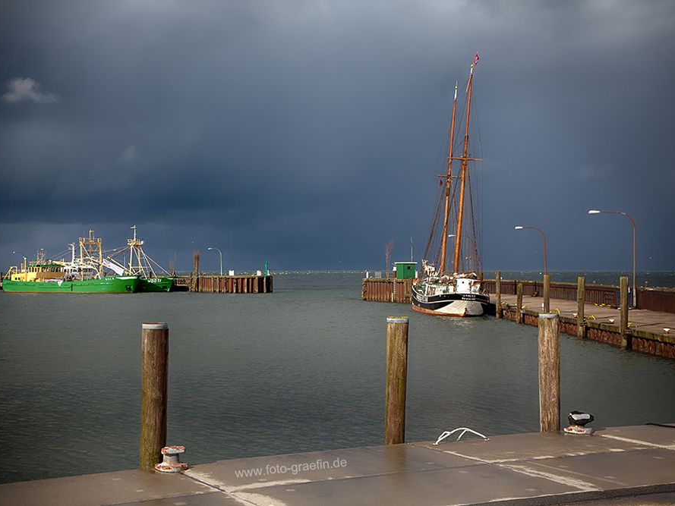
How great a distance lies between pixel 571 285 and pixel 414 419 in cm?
4582

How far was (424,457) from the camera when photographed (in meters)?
8.14

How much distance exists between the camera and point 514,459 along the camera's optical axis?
7.92 metres

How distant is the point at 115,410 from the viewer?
18464 mm

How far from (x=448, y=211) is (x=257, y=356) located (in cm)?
3552

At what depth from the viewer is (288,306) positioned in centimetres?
7728

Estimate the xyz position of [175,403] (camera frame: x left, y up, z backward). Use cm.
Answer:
(507, -472, -1944)

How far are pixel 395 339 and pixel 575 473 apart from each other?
319cm

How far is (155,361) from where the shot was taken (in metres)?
7.73

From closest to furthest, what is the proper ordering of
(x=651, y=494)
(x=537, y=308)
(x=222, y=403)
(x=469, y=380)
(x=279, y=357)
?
(x=651, y=494) → (x=222, y=403) → (x=469, y=380) → (x=279, y=357) → (x=537, y=308)

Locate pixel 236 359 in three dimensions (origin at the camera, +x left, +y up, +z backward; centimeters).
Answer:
(489, -516, -3022)

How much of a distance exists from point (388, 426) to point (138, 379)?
668 inches

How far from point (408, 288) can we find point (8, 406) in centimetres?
6004

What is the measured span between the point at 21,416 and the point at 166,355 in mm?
12408

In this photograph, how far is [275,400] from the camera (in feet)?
64.8

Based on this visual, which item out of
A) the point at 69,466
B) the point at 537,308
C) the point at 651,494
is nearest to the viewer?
the point at 651,494

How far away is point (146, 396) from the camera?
780 centimetres

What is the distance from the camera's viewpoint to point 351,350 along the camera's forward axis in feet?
109

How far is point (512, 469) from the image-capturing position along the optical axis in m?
7.45

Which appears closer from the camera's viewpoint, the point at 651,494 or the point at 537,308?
the point at 651,494

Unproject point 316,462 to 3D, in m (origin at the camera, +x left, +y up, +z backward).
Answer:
(0.27, -2.66, -7.91)

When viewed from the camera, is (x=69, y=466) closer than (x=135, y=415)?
Yes
